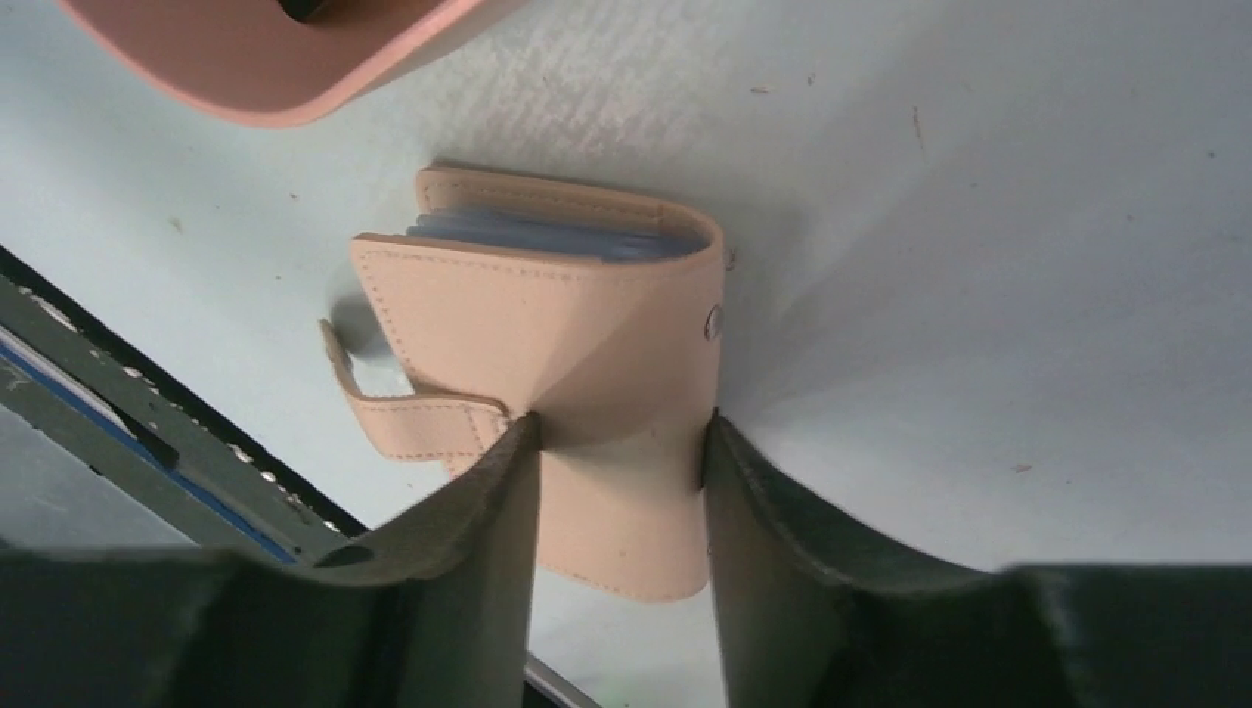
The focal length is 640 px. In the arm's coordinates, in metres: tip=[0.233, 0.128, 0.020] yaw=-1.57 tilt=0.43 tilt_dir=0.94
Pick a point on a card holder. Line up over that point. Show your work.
Card holder: pixel (567, 338)
Going straight down, the gripper lands at: (624, 426)
Gap right in the image ≈ -0.008 m
Gap up in the image ≈ 0.031 m
Image right, in the arm's axes = (cos(yaw), sin(yaw)) = (cos(-1.57), sin(-1.57)) = (0.001, -1.000)
Image up, in the arm's axes = (-sin(yaw), cos(yaw)) = (1.000, 0.001)
Move = gap right × image right + gap up × image up = -0.008 × (0.001, -1.000) + 0.031 × (1.000, 0.001) = (0.031, 0.008) m
New position = tip + move = (0.233, 0.128) + (0.031, 0.008) = (0.264, 0.136) m
Distance to move = √(0.031² + 0.008²) = 0.032 m
Lined up before the move (within 0.02 m)? 0.032 ≥ 0.02, so no
